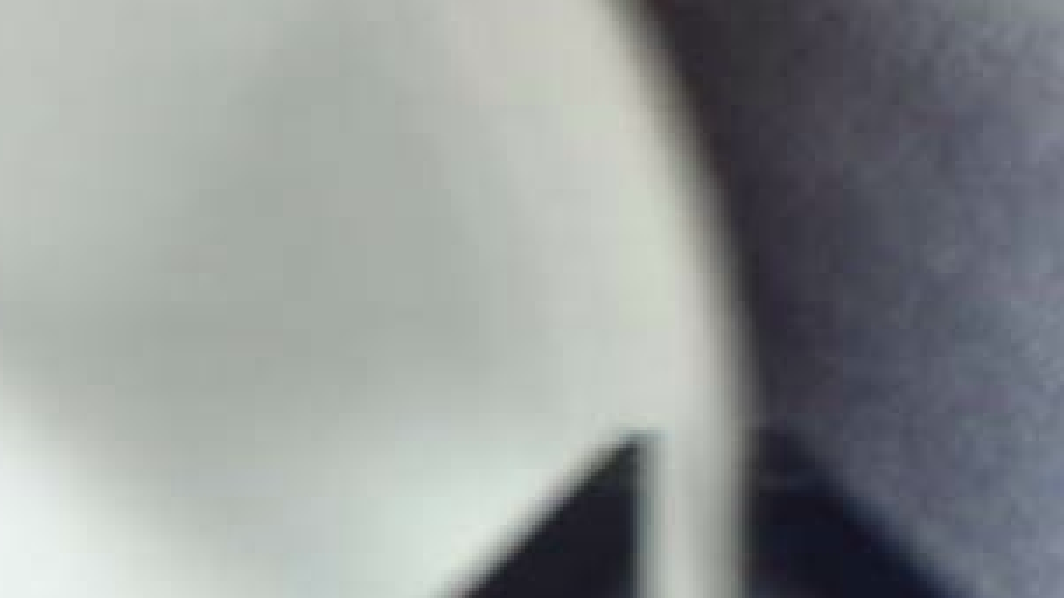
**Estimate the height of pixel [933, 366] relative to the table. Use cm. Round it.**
0

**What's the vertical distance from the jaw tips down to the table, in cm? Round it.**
3

